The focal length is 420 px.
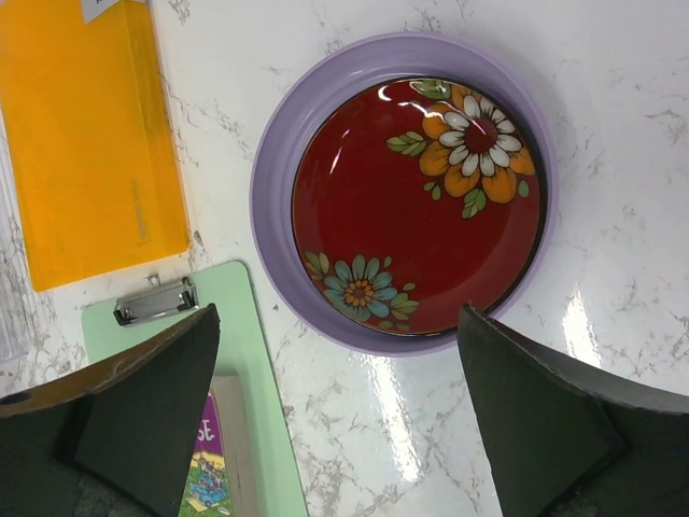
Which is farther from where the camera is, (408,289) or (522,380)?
(408,289)

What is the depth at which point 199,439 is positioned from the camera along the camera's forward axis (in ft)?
1.097

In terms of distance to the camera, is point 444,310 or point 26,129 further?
point 26,129

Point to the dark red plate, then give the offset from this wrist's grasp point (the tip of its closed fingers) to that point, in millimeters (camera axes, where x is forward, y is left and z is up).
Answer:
(398, 215), offset (122, -38, 49)

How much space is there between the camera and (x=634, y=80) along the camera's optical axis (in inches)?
8.88

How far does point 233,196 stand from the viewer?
34.2 centimetres

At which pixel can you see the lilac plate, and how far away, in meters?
(276, 184), 0.305 meters

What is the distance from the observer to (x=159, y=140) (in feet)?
1.170

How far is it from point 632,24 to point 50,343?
22.62 inches

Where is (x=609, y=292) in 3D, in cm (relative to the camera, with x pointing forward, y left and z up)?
(23.5, -15.1, -1.9)

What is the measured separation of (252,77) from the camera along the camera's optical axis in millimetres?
328

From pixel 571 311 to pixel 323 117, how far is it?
0.201 metres

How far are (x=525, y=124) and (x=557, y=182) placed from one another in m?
0.036

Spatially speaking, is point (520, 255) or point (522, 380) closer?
point (522, 380)

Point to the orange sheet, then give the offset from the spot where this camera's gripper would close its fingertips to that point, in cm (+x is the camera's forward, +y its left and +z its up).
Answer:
(86, 139), offset (25.4, 24.6, 13.7)

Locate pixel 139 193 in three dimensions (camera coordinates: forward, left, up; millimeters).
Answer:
(361, 175, 57)

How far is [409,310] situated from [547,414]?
18.4cm

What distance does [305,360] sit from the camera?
32.2 cm

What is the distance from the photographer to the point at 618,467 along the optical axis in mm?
63

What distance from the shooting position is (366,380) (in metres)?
0.301
